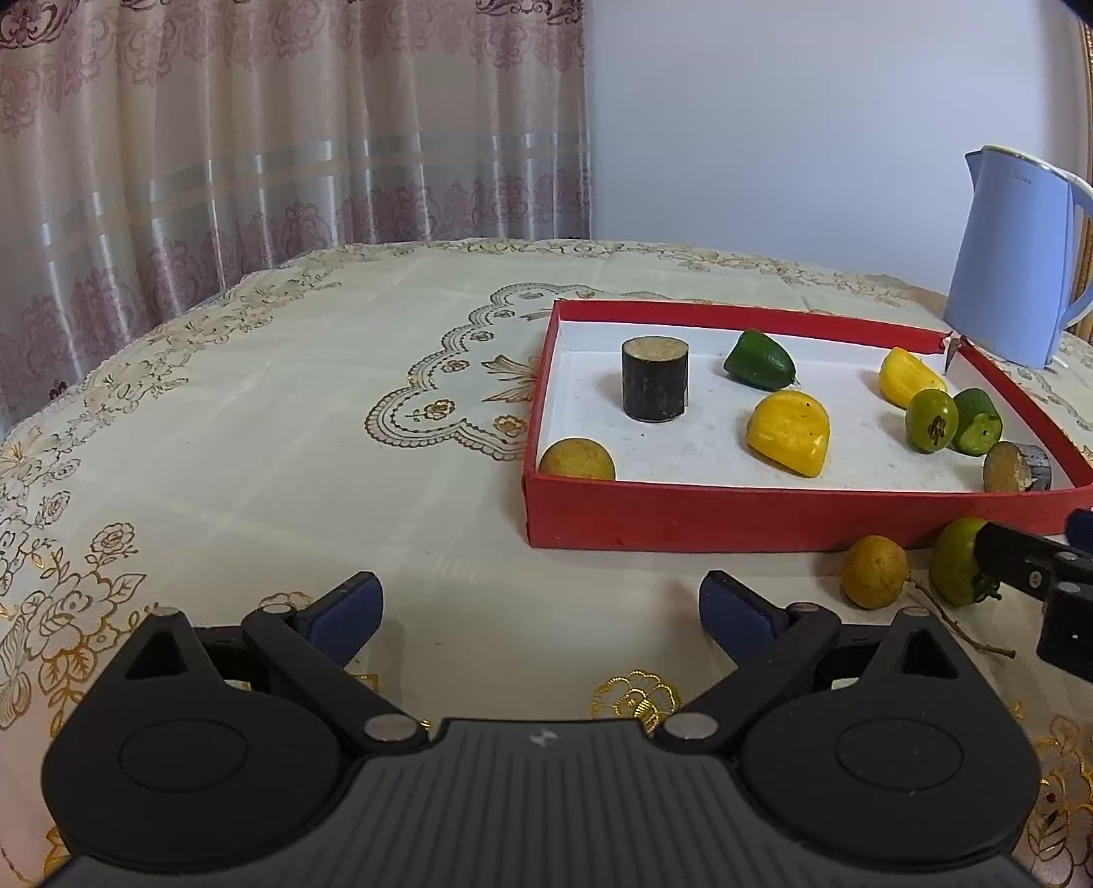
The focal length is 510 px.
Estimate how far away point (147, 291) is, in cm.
57.9
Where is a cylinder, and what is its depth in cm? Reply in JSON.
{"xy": [654, 362], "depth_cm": 23.4}
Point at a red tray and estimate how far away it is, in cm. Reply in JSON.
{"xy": [571, 513], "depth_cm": 17.3}
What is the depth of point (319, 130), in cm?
69.9
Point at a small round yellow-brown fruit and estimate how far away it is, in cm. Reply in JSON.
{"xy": [874, 568], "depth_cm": 14.6}
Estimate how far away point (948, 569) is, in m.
0.144
